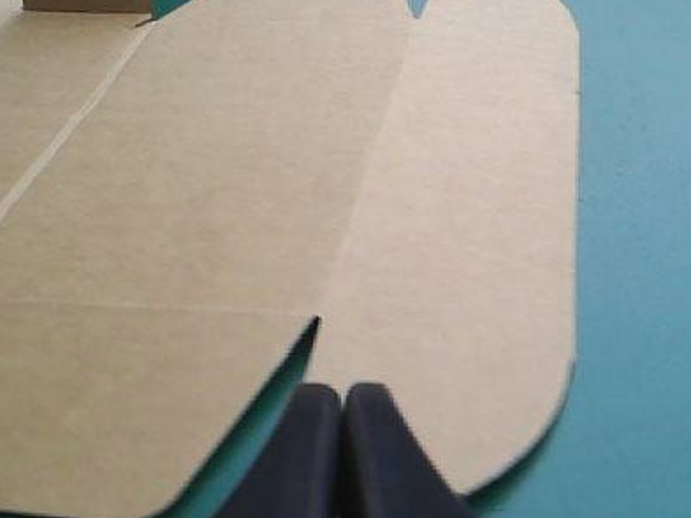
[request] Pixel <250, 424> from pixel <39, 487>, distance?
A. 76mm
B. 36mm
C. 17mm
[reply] A
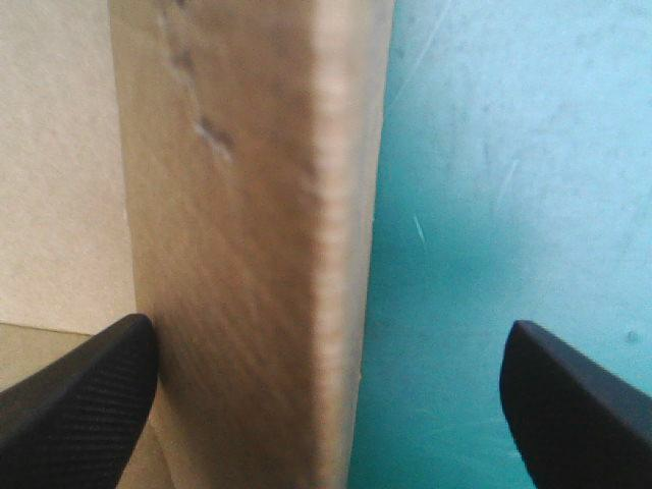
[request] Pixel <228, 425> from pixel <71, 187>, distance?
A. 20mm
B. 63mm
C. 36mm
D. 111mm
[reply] D
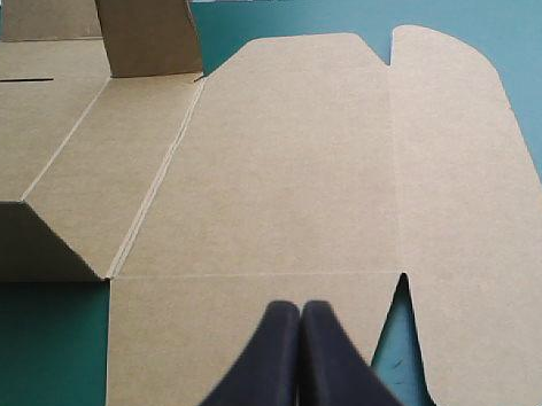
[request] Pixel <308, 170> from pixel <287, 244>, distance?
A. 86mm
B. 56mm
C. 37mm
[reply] A
